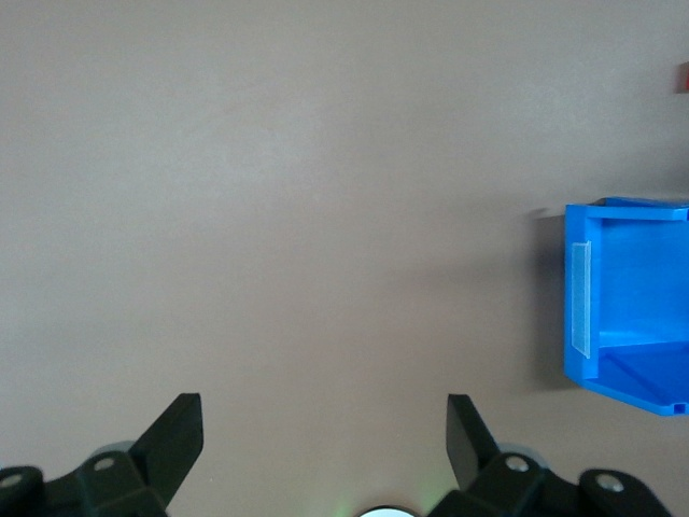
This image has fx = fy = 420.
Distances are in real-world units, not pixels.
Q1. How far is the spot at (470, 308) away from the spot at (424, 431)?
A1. ~204 mm

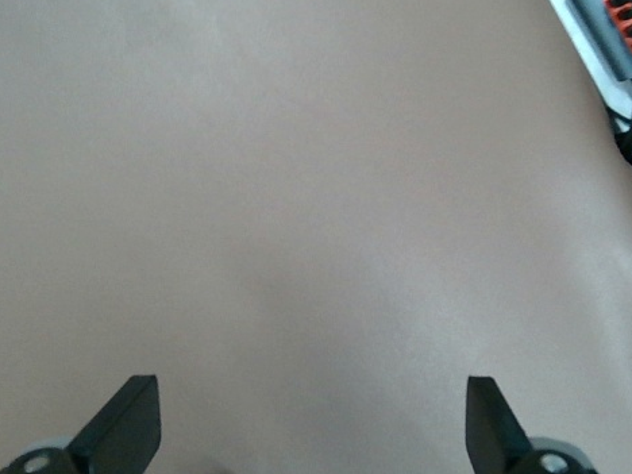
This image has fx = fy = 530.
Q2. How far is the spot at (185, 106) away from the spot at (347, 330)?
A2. ~225 mm

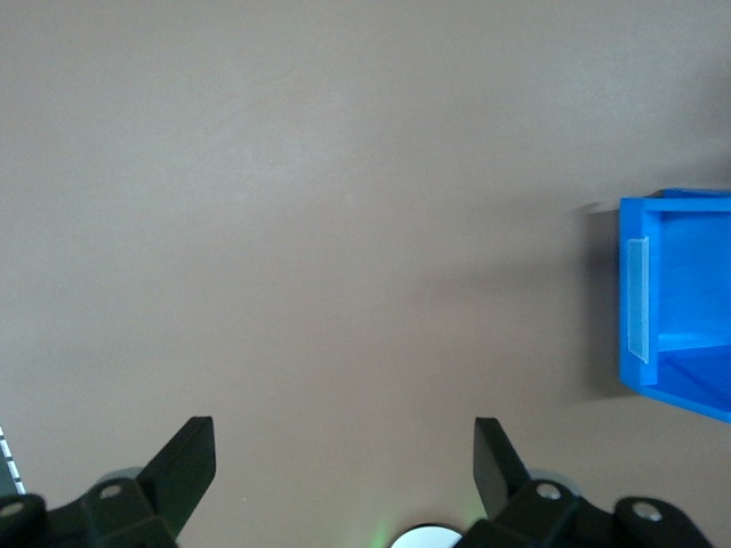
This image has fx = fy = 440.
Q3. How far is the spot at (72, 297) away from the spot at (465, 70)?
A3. ~607 mm

